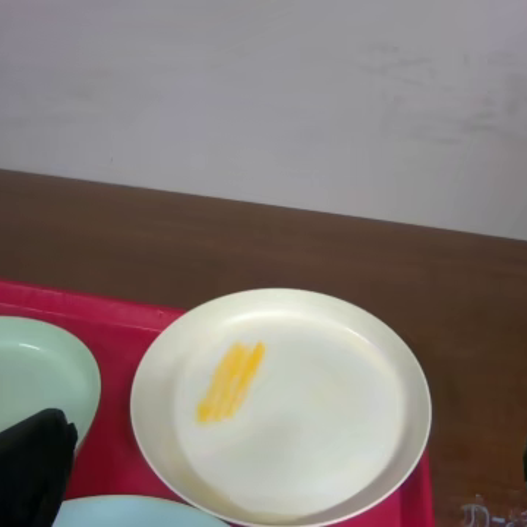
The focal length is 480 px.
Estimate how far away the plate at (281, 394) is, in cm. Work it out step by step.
Physical size ≈ 18.4 cm
Edge pixels: (131, 407), (429, 407)
Size in pixels = 429 - 131 = 298 px
Depth = focal length * physical size / size in pixels = 480 * 18.4 / 298 = 29.6 cm
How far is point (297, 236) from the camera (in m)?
0.558
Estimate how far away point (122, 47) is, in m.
0.570
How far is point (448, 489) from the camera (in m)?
0.279
